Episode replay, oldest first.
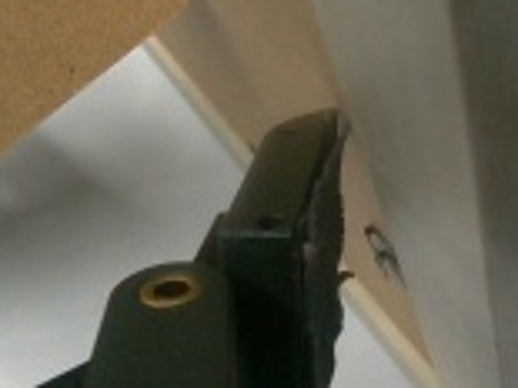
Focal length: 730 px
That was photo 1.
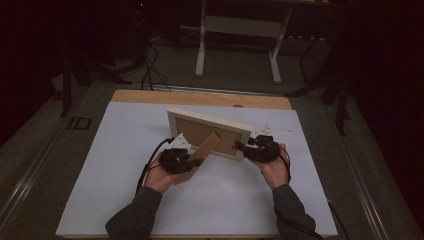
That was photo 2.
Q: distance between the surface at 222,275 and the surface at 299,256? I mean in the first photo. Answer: 0.3 inches
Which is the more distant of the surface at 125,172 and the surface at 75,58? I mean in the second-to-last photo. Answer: the surface at 125,172
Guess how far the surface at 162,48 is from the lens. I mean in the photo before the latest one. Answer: 11.6 inches
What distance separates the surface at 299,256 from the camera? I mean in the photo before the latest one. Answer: 2.9 inches
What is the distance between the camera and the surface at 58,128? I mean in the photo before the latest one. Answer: 11.7 inches
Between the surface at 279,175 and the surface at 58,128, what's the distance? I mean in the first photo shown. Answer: 9.0 inches
